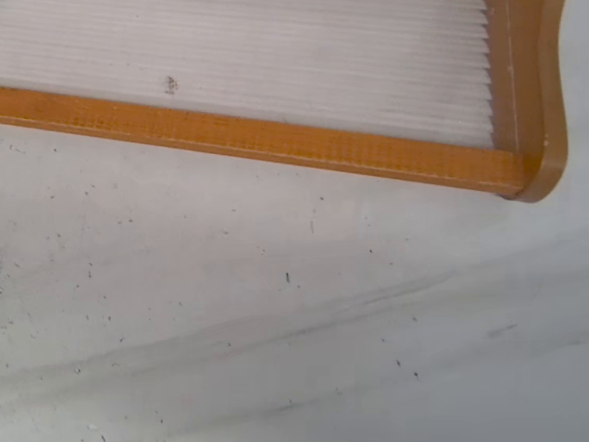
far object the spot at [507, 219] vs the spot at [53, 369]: The spot at [507, 219]
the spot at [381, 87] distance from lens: 34.8 centimetres
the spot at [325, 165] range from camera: 31.4 centimetres
